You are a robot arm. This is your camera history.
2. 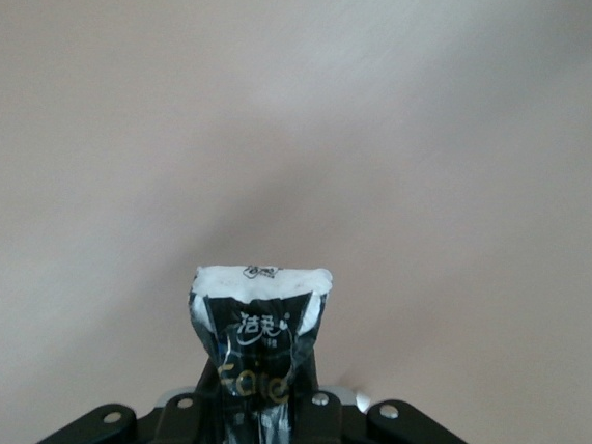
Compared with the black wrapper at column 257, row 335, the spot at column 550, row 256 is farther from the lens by 26 centimeters.
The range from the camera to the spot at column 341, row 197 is 37 centimeters.
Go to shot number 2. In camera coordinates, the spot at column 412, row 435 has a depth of 10 centimeters.
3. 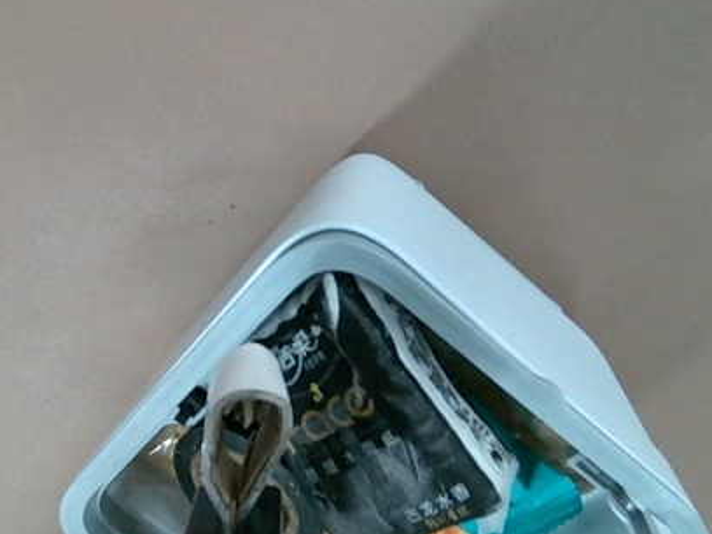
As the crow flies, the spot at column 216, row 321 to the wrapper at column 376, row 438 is 6 centimeters.
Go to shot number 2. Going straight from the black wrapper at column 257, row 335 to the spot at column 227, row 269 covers 3 centimeters.
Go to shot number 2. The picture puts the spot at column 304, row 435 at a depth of 9 centimeters.
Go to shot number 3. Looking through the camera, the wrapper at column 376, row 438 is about 19 centimeters away.
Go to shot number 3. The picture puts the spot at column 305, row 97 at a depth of 27 centimeters.
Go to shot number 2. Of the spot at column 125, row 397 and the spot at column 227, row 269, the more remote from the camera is the spot at column 125, row 397.
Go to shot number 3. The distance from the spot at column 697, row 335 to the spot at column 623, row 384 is 4 centimeters.
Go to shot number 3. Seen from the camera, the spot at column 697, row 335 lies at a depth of 29 centimeters.
